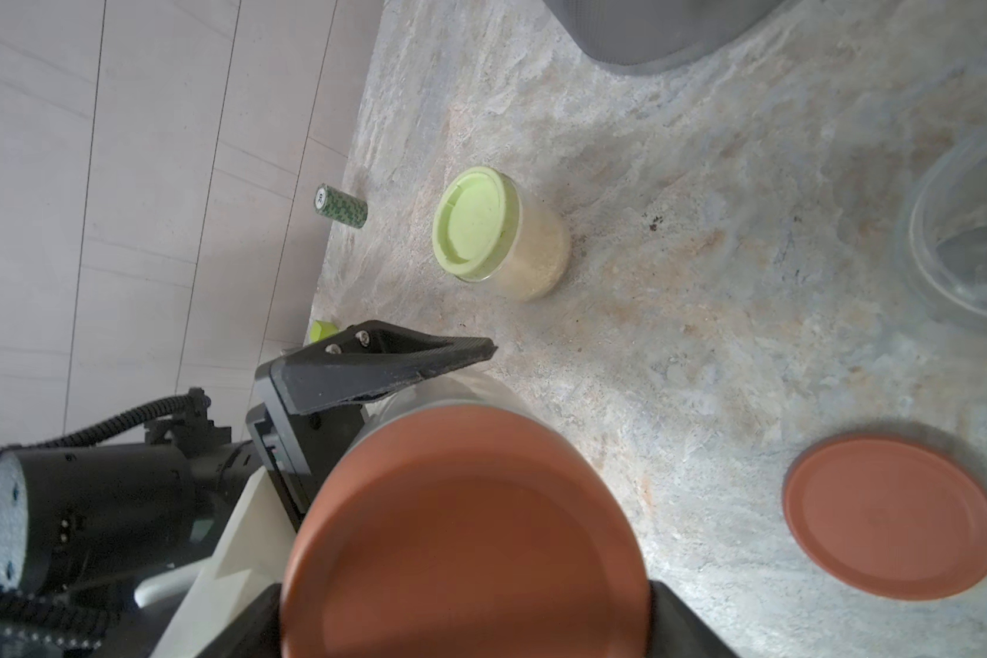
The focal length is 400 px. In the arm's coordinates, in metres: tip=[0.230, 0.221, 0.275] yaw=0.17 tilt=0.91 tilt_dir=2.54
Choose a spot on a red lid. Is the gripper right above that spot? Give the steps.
Red lid: at (893, 518)
Where the gripper would land: (459, 600)
Error right in the picture ~ 0.092 m
Error up in the picture ~ -0.007 m (measured in the arm's xy plane; from this camera angle, the point appears above the landing spot)
Picture right, in the arm's axes = (cos(yaw), sin(yaw)) = (cos(0.17), sin(0.17)) = (0.986, 0.169)
Picture up, in the arm's axes = (-sin(yaw), cos(yaw)) = (-0.169, 0.986)
Move = error right * picture right + error up * picture up = 0.092 * (0.986, 0.169) + (-0.007) * (-0.169, 0.986) = (0.092, 0.009) m
Goal = tip + move = (0.230, 0.221) + (0.092, 0.009) = (0.322, 0.230) m
Distance to move = sqrt(0.092**2 + 0.009**2) = 0.092 m
Lined up (within 0.02 m)? 0.092 >= 0.02, so no
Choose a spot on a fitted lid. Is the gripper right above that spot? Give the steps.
Fitted lid: at (477, 212)
Where the gripper would land: (459, 600)
Error right in the picture ~ -0.125 m (measured in the arm's xy plane; from this camera angle, the point appears right of the landing spot)
Error up in the picture ~ 0.197 m
Picture right, in the arm's axes = (cos(yaw), sin(yaw)) = (cos(0.17), sin(0.17)) = (0.986, 0.169)
Picture up, in the arm's axes = (-sin(yaw), cos(yaw)) = (-0.169, 0.986)
Move = error right * picture right + error up * picture up = -0.125 * (0.986, 0.169) + 0.197 * (-0.169, 0.986) = (-0.157, 0.173) m
Goal = tip + move = (0.230, 0.221) + (-0.157, 0.173) = (0.073, 0.394) m
Distance to move = sqrt((-0.157)**2 + 0.173**2) = 0.234 m
Lined up (within 0.02 m)? 0.234 >= 0.02, so no
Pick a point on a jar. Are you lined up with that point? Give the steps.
Jar: at (500, 239)
Where the gripper would land: (459, 600)
Error right in the picture ~ -0.104 m (measured in the arm's xy plane; from this camera angle, the point appears right of the landing spot)
Error up in the picture ~ 0.170 m
Picture right, in the arm's axes = (cos(yaw), sin(yaw)) = (cos(0.17), sin(0.17)) = (0.986, 0.169)
Picture up, in the arm's axes = (-sin(yaw), cos(yaw)) = (-0.169, 0.986)
Move = error right * picture right + error up * picture up = -0.104 * (0.986, 0.169) + 0.170 * (-0.169, 0.986) = (-0.131, 0.150) m
Goal = tip + move = (0.230, 0.221) + (-0.131, 0.150) = (0.099, 0.371) m
Distance to move = sqrt((-0.131)**2 + 0.150**2) = 0.199 m
Lined up (within 0.02 m)? 0.199 >= 0.02, so no
